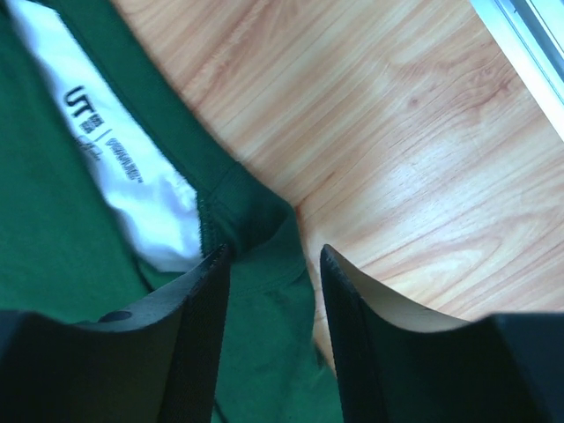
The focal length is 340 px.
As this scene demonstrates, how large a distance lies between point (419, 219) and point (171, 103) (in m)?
0.119

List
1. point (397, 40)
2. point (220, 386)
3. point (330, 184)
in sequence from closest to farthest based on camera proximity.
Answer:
point (397, 40), point (330, 184), point (220, 386)

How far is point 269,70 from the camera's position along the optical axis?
139mm

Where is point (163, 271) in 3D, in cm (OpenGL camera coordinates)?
(-5.7, -3.1, -17.0)

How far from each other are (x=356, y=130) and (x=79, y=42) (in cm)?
12.4

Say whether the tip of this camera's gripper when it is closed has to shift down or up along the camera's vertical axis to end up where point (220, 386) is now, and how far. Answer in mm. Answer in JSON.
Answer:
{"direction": "down", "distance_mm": 78}

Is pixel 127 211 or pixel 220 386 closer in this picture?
pixel 127 211

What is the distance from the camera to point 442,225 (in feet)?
0.484

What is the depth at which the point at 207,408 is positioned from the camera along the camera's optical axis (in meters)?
0.103

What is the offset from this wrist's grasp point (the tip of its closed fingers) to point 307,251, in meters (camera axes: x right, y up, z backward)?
(0.015, 0.001, -0.012)

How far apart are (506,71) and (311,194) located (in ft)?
0.288

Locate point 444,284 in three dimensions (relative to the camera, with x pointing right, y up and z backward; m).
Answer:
(0.076, -0.034, -0.156)

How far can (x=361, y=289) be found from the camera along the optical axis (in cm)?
9.6

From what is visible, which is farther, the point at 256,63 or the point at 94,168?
the point at 94,168

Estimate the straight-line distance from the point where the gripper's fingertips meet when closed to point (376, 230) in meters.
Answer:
0.047

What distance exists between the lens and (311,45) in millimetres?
134

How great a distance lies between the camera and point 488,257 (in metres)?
0.149

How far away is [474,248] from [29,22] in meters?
0.216

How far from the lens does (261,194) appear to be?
152mm

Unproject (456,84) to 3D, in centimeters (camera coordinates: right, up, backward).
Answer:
(6.9, 4.8, -13.0)

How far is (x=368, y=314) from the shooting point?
7.8 cm

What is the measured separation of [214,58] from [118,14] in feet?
0.144

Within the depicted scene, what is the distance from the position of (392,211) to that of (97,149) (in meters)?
0.138

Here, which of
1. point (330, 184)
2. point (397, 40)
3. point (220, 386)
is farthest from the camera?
point (220, 386)

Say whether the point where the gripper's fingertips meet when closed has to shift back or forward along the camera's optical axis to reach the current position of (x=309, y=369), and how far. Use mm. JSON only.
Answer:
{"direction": "forward", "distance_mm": 25}

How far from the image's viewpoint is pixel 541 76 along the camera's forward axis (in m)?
0.138

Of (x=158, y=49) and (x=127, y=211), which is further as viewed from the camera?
(x=127, y=211)
